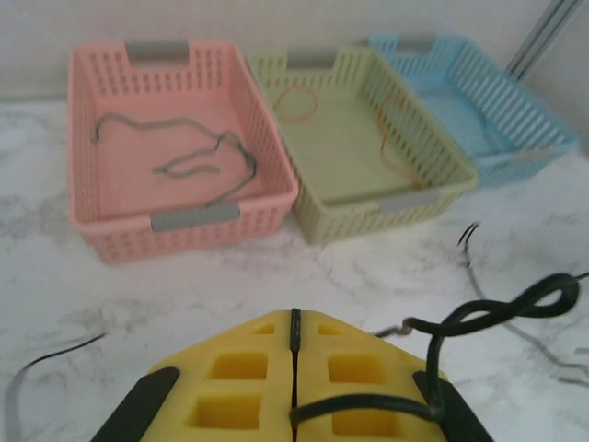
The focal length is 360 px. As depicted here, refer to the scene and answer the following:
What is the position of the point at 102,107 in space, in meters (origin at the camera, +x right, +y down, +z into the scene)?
(-0.264, -0.157, 0.494)

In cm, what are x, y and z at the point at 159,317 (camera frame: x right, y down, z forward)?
(-13.1, 9.5, 35.0)

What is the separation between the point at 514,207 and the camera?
523mm

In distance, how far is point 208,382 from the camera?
0.061m

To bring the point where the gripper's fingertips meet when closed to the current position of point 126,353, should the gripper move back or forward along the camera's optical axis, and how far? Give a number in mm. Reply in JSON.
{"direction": "forward", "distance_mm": 231}

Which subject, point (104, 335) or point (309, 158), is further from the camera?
point (309, 158)

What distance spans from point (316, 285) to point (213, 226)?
0.424ft

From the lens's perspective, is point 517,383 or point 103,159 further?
point 103,159

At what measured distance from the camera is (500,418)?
1.135 ft

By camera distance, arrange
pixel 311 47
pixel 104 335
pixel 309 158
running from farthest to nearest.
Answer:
1. pixel 311 47
2. pixel 309 158
3. pixel 104 335

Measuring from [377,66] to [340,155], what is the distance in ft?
0.521

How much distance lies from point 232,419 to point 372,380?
2.8 centimetres

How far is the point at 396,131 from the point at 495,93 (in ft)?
0.715

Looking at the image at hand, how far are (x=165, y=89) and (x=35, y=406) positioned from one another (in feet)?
1.344

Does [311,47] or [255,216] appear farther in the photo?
[311,47]

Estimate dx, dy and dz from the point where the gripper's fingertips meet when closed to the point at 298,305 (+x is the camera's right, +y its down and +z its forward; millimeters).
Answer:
(5, 60, 286)

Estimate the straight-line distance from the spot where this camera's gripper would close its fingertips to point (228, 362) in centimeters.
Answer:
2.7

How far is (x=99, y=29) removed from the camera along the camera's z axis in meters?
0.472

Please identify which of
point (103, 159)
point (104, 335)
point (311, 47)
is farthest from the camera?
point (311, 47)

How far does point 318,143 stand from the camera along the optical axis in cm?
53.0

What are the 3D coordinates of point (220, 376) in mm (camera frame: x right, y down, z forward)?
(-15, 32, 73)

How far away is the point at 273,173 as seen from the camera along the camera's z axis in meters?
0.419

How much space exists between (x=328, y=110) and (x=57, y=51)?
390mm

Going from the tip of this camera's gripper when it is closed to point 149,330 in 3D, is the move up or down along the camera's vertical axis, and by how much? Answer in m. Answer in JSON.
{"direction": "down", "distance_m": 0.075}

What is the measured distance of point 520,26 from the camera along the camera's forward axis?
70.1 centimetres

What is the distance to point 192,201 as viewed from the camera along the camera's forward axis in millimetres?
432

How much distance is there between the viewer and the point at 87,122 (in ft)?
1.415
